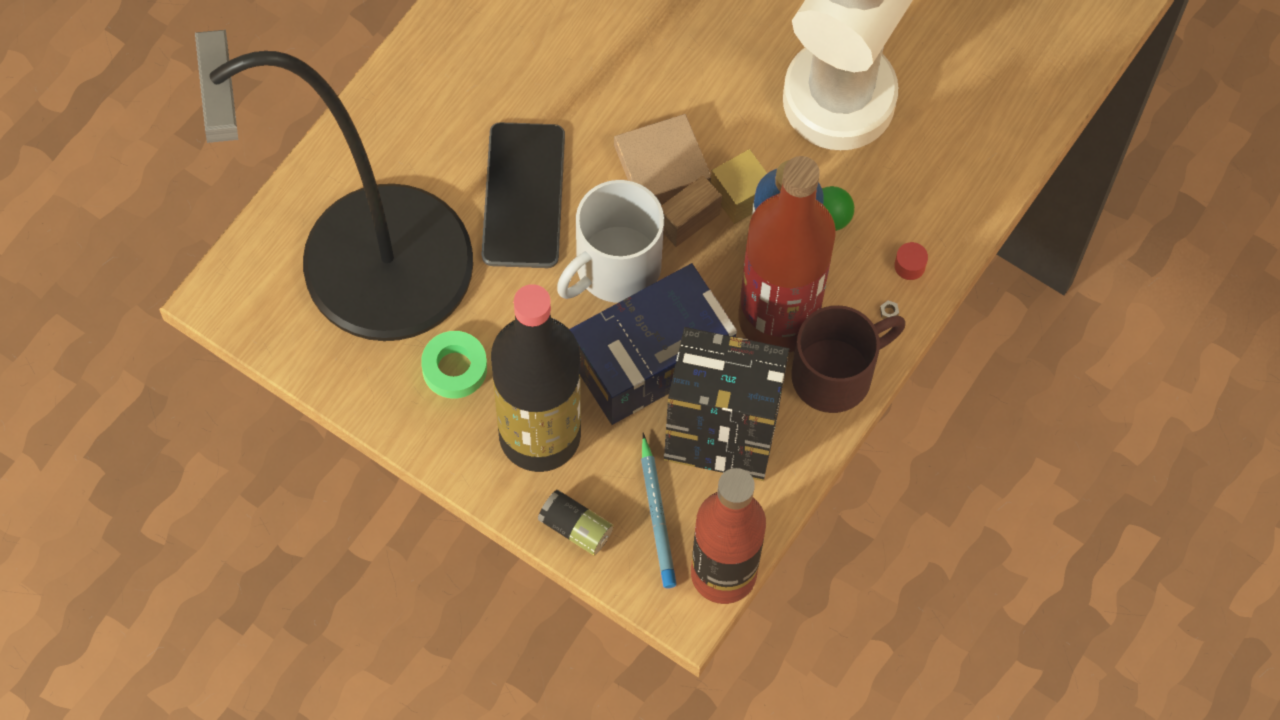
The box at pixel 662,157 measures 0.07 m across.
